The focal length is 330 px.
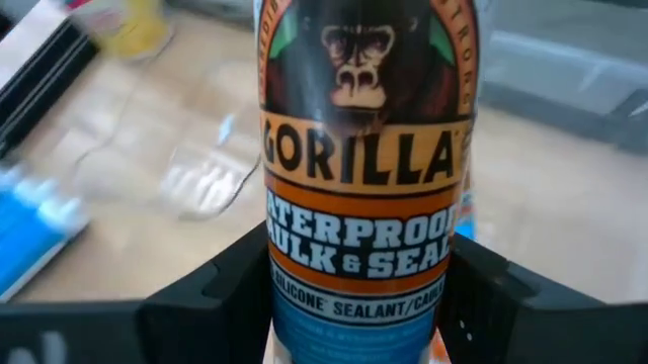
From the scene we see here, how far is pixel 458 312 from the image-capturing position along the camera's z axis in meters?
0.082

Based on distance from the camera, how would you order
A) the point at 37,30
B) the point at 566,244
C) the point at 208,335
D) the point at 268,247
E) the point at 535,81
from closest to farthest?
the point at 208,335 < the point at 268,247 < the point at 566,244 < the point at 535,81 < the point at 37,30

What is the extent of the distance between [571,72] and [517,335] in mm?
420

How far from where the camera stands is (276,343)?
0.085 m

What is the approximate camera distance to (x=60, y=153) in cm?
44.8

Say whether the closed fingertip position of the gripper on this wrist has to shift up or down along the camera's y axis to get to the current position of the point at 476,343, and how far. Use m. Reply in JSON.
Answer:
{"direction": "down", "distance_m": 0.019}

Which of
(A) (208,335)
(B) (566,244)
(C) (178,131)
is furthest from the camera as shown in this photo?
(C) (178,131)

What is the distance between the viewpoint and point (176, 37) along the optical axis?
1.600 feet

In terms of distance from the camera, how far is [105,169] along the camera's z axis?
426 mm

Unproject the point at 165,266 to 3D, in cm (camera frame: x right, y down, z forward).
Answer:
(-17.4, 9.5, 36.5)

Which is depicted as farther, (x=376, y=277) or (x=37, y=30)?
(x=37, y=30)

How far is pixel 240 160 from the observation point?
1.301 ft

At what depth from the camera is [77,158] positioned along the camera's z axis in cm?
44.0

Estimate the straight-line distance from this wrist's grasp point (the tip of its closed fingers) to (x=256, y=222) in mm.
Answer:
269

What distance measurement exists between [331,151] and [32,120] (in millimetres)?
592

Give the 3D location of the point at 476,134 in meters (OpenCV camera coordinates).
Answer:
(0.169, -0.051, 0.360)

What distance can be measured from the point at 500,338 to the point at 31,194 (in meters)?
0.485

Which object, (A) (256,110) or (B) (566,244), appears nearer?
(B) (566,244)

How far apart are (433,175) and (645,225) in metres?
0.369

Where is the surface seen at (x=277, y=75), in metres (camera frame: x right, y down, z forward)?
(-0.008, -0.021, 0.064)

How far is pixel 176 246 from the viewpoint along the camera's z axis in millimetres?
371

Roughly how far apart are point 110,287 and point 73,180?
0.162 m

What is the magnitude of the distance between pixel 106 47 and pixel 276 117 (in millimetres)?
518

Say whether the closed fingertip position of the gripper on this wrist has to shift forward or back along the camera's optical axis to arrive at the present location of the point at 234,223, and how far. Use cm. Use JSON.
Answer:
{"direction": "forward", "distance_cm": 25.9}

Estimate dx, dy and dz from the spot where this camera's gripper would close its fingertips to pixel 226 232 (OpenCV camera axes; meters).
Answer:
(-0.117, 0.038, 0.257)

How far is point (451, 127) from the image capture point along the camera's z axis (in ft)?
0.206

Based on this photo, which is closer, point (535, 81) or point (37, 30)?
point (535, 81)
